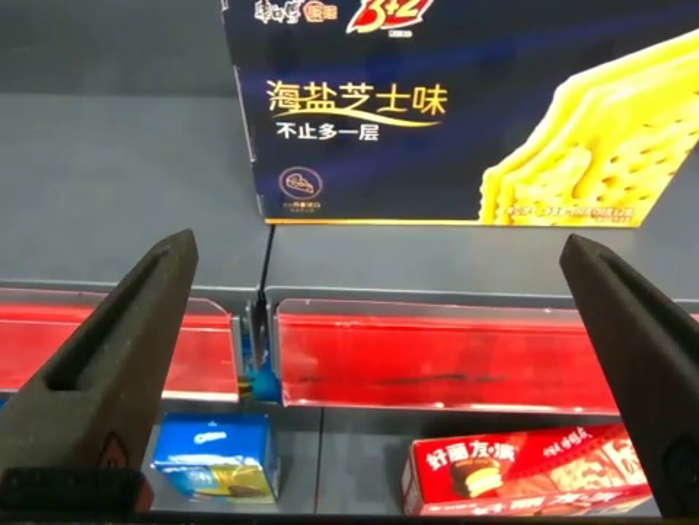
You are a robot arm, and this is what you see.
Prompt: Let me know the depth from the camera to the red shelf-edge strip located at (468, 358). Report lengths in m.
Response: I'd say 0.183 metres.

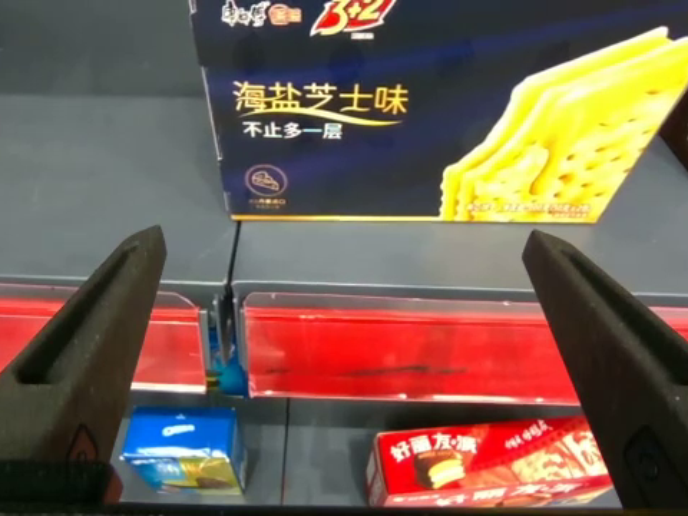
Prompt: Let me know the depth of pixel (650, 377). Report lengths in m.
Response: I'd say 0.081 metres.

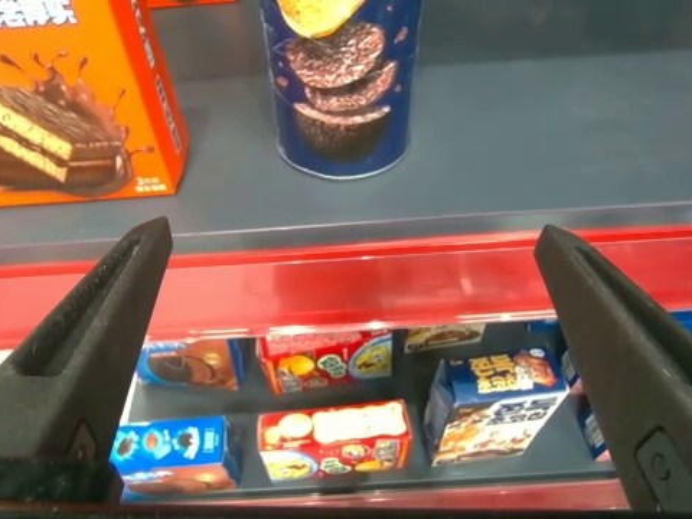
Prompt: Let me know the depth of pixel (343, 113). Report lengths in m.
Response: I'd say 0.206 metres.

